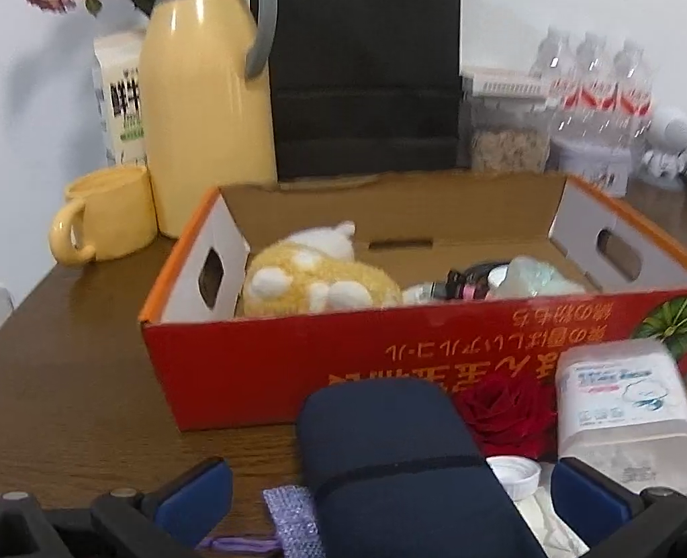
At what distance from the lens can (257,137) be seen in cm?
49.5

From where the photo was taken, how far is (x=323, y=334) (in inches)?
9.08

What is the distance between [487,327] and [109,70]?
50.7 cm

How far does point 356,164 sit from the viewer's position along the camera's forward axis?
2.045 ft

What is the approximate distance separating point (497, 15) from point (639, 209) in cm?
34.0

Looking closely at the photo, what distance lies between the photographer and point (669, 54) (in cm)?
62.9

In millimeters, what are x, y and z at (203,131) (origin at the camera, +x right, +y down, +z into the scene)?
(-137, -145, 463)

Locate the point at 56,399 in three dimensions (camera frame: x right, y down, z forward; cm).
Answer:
(-19.6, 7.4, 29.2)

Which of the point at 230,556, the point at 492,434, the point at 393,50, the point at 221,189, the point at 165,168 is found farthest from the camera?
the point at 393,50

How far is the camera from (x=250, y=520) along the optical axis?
20.9 centimetres

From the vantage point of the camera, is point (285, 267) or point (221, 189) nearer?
point (285, 267)

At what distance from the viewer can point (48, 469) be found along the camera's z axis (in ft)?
0.778

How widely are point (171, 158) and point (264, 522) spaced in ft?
1.245

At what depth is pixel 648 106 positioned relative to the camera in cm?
62.5

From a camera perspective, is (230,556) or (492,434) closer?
(230,556)

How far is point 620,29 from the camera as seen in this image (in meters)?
0.621

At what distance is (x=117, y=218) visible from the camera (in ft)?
1.556

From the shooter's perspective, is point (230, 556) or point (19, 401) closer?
point (230, 556)

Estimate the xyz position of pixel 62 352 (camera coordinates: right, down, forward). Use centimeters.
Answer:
(-21.8, 5.0, 34.1)

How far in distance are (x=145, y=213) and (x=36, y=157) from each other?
407mm

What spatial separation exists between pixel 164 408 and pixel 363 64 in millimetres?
463

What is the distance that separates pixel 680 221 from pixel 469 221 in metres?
0.325

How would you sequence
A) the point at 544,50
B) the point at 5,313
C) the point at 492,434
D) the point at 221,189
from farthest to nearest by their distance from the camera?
the point at 5,313 > the point at 544,50 > the point at 221,189 > the point at 492,434
